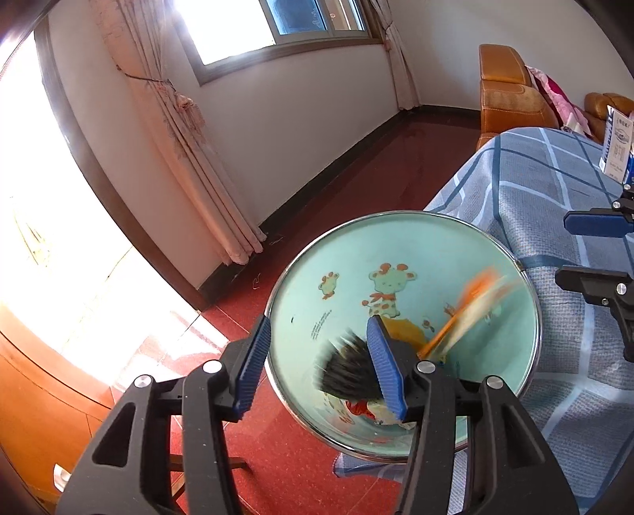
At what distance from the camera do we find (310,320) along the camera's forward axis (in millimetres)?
255

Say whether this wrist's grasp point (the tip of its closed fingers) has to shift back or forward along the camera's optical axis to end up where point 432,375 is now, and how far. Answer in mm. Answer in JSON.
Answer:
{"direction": "back", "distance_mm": 63}

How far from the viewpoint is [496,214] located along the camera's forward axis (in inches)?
7.84

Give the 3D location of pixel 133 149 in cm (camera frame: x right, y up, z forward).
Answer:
(-64.5, 38.8, 60.8)

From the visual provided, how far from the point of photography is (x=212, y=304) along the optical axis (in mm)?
1081

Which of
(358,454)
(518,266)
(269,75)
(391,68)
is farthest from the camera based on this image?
(391,68)

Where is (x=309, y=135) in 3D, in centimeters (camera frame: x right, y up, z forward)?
(-4.6, 72.7, 128.7)

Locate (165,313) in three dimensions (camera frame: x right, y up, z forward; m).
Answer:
(-0.875, -0.307, 1.188)

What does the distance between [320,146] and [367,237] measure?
1.316 meters

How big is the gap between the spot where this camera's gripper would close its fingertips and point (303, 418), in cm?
6.5

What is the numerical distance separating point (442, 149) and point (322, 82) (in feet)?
3.280

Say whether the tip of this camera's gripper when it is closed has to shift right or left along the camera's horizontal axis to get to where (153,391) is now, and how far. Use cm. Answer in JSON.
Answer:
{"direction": "left", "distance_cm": 5.3}

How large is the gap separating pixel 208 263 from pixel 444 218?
101.1 centimetres

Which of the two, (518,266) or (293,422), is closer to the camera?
(518,266)

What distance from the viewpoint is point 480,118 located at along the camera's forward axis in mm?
1754

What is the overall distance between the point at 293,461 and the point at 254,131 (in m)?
1.319

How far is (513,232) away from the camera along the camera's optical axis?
0.170 m

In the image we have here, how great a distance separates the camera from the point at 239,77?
831 millimetres

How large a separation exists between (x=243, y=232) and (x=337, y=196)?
26.72 inches

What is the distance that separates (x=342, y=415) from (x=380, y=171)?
1533 mm

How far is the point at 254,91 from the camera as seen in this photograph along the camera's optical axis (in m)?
0.918

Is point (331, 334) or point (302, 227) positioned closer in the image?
point (331, 334)

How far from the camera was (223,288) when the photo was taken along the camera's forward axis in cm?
110.5

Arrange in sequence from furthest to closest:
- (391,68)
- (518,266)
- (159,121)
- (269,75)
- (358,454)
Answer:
(391,68) → (269,75) → (159,121) → (518,266) → (358,454)

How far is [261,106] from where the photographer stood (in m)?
0.983

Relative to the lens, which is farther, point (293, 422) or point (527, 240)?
point (293, 422)

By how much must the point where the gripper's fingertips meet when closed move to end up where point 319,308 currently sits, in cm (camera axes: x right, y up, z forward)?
(0.3, -1.8, 13.6)
